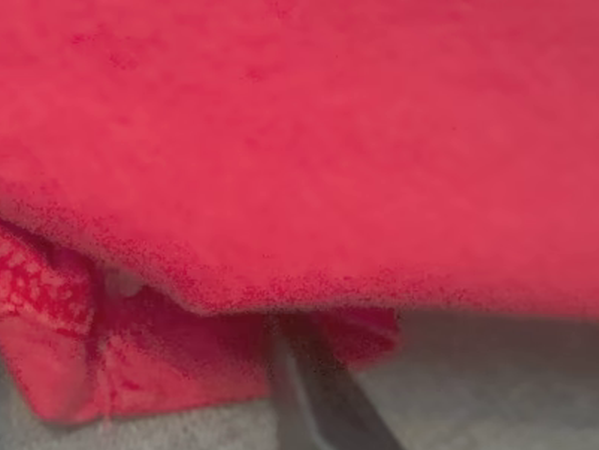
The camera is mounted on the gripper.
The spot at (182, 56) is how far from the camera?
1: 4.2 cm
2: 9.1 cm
2
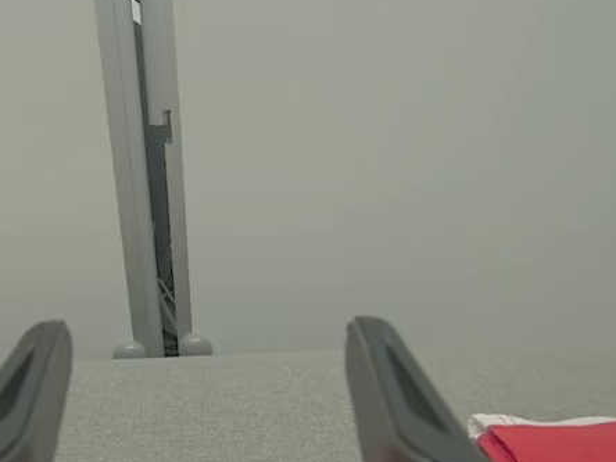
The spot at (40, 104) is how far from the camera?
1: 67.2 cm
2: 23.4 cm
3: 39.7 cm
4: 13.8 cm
1
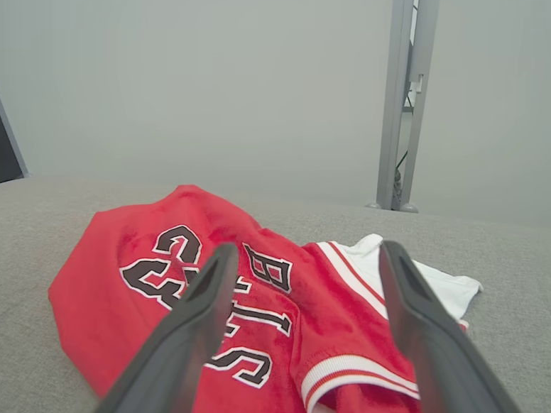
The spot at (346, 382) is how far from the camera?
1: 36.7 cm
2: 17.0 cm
2
